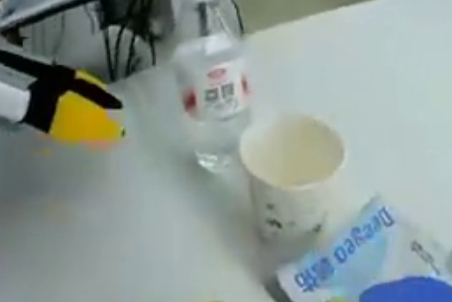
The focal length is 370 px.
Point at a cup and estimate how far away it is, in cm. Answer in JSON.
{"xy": [291, 153], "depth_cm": 25.5}
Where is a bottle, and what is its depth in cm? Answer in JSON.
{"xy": [209, 65], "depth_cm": 26.4}
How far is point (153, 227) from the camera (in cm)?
28.8
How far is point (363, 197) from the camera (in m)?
0.302
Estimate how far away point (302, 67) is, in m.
0.479
